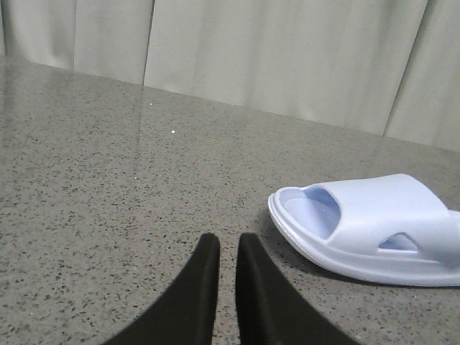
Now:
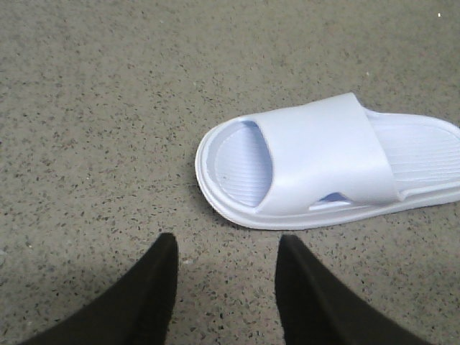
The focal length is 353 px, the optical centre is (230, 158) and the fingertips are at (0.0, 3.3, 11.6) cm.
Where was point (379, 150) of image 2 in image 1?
[440, 206]
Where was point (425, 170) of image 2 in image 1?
out of view
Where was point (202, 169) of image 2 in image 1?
[275, 203]
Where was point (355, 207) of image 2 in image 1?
[423, 260]
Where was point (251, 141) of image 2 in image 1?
[314, 204]
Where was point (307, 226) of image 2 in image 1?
[376, 277]
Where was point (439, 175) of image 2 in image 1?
out of view
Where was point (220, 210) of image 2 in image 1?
[293, 237]
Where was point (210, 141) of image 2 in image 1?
[280, 191]
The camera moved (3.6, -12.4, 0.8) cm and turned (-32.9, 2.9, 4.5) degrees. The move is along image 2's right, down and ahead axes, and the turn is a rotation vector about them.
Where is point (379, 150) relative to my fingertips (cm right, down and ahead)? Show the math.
Match in image 1: (440, 206)
Lens distortion: small
With the camera's turn undone = (440, 206) rotated by (32.9, -2.9, -4.5) degrees = (432, -24)
Parallax in y = -24 - 150 = -174 px
Pixels from centre = -24 - 158 = -182 px
Depth = (focal length * move down - pixels from centre * move ahead) / parallax = (353 * (-12.4) - (-182) * 0.8) / (-174) = (-4377.2 - (-145.6)) / (-174) = -4231.6 / (-174) = 24.3 cm
Right of the camera ≈ 10.1 cm
Down from the camera ≈ -0.5 cm
From the fingertips = (right, down, depth) - fingertips = (10.1, -0.5, 24.3) - (0.0, 3.3, 11.6) = (10.1, -3.8, 12.7) cm
Between the fingers? no
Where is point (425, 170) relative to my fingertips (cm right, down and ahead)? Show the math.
Match in image 1: out of view, so can't triangulate
Depth ≈ 25.7 cm
Right of the camera ≈ 14.0 cm
Down from the camera ≈ 0.9 cm
From the fingertips = (right, down, depth) - fingertips = (14.0, 0.9, 25.7) - (0.0, 3.3, 11.6) = (14.0, -2.4, 14.1) cm
Between the fingers? no
